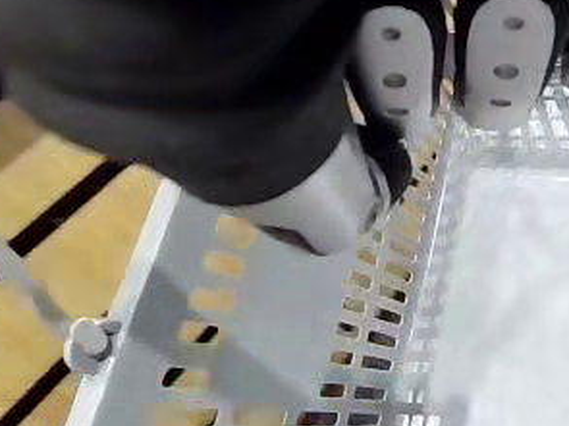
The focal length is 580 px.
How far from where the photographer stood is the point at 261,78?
0.213 feet

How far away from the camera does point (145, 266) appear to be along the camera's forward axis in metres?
0.211

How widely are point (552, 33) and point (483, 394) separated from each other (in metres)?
0.286

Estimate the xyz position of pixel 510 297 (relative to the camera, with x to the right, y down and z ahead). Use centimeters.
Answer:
(13.2, 5.1, 33.2)

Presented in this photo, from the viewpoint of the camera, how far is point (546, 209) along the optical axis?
13.15 inches

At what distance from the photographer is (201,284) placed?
0.228 metres

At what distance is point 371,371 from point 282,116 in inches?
11.60

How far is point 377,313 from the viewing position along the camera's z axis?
345 millimetres

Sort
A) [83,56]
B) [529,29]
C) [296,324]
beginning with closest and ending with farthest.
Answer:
[83,56], [529,29], [296,324]

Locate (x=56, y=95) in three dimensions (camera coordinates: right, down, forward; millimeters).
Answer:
(-24, -13, 67)

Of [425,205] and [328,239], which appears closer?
[328,239]

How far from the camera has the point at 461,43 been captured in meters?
0.089

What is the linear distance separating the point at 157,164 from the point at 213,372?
17.3 cm

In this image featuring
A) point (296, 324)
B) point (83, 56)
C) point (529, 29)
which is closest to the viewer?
point (83, 56)

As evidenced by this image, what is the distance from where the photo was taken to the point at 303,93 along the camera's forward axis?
0.229 ft

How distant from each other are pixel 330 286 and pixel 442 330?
87mm

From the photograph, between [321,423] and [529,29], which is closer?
[529,29]

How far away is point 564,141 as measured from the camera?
1.104 ft

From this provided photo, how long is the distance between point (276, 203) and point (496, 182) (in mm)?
297

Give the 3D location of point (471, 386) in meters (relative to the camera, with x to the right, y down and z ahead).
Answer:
(0.107, 0.099, 0.331)

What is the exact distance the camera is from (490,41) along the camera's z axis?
0.085m

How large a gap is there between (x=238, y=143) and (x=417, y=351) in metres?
0.305

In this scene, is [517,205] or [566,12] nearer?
[566,12]
